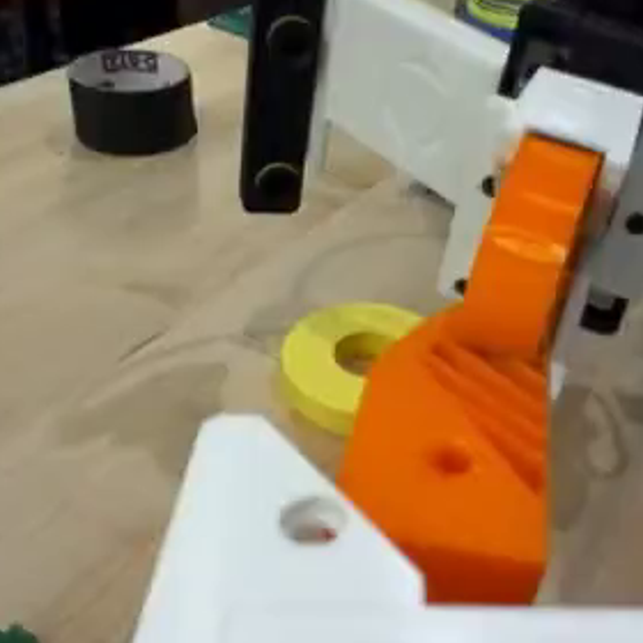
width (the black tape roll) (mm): 80
